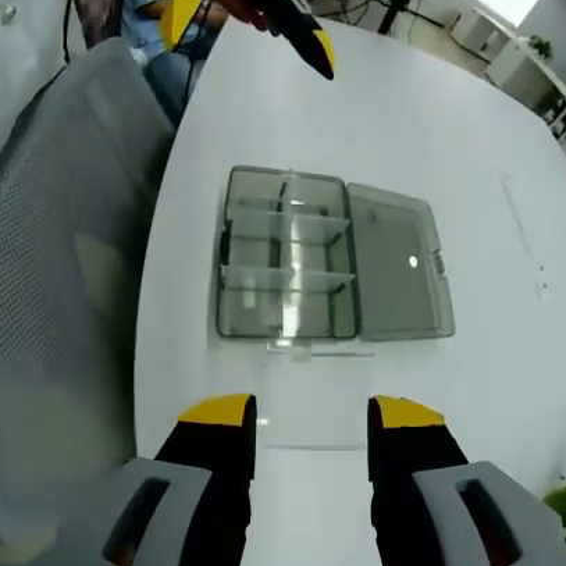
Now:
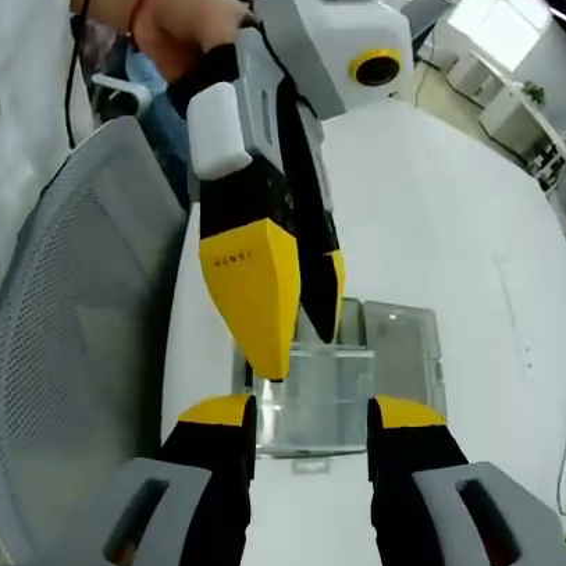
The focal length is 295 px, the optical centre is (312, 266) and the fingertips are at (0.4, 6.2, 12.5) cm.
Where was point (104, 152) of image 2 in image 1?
[98, 61]
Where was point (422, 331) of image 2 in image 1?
[418, 223]
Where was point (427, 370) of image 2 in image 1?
[427, 262]
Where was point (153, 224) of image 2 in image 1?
[141, 135]
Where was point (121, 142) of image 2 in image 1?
[114, 54]
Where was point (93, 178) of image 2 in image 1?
[87, 84]
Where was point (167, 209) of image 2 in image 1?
[155, 121]
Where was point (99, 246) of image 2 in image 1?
[89, 146]
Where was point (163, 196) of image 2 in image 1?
[151, 108]
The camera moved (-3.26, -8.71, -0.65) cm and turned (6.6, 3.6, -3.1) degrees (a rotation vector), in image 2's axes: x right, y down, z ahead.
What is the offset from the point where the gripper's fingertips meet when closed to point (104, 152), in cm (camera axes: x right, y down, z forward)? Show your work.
Match in image 1: (98, 61)
Lens distortion: too large to triangulate
Depth by eye ≈ 18.8 cm
Right of the camera ≈ -17.3 cm
Down from the camera ≈ -9.5 cm
From the fingertips = (right, down, depth) - fingertips = (-17.3, -9.5, 18.8) - (0.4, 6.2, 12.5) = (-17.7, -15.7, 6.3) cm
Between the fingers? no
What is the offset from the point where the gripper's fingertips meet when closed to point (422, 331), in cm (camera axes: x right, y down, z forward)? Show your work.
Match in image 1: (418, 223)
Lens distortion: too large to triangulate
Depth by eye ≈ 34.4 cm
Right of the camera ≈ 13.7 cm
Down from the camera ≈ 8.2 cm
From the fingertips = (right, down, depth) - fingertips = (13.7, 8.2, 34.4) - (0.4, 6.2, 12.5) = (13.3, 2.0, 21.9) cm
Between the fingers? no
